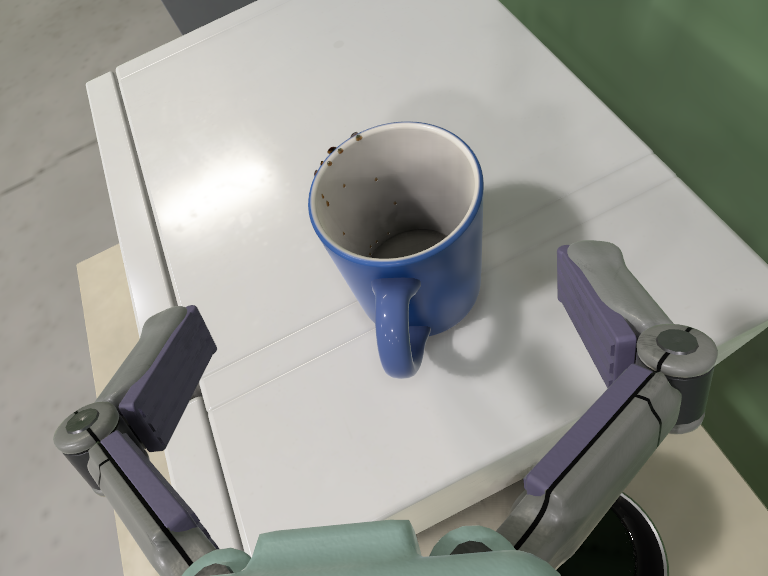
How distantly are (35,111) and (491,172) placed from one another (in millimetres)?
2804

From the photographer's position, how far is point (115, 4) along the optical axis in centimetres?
267.4

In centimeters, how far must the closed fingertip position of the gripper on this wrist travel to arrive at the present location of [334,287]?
18.9

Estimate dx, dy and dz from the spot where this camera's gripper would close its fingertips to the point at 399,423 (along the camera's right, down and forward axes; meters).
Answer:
(0.011, 0.071, 0.141)

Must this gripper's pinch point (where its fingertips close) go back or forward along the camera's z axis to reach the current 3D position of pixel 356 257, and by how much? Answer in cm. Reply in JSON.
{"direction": "forward", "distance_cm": 8.0}

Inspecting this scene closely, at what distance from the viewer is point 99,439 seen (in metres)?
0.095

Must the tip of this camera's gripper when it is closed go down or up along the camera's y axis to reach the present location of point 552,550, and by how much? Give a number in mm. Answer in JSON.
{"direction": "down", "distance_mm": 32}

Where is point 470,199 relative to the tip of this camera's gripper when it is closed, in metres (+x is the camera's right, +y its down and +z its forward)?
(0.045, -0.046, 0.116)

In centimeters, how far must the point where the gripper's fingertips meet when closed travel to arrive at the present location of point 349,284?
12.3

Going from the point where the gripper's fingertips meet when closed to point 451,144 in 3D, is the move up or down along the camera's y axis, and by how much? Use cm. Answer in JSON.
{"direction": "up", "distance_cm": 7.0}

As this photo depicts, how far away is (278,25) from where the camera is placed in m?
0.446

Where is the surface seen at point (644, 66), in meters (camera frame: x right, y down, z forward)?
(0.281, -0.239, 0.534)

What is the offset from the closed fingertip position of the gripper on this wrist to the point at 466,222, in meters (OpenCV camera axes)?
(0.037, -0.030, 0.078)

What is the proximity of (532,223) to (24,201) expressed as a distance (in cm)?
245.5

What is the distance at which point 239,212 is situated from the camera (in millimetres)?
358

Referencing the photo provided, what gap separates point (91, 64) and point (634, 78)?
8.963ft

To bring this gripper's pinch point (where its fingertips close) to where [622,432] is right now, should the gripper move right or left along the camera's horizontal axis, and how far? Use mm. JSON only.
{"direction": "right", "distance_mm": 38}

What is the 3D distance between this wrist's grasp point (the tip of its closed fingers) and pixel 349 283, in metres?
0.120

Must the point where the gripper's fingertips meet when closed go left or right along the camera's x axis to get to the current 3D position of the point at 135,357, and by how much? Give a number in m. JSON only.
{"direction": "left", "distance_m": 0.055}

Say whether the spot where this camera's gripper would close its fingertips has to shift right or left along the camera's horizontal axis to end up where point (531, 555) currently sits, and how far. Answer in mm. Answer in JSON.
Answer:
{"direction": "right", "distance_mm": 19}
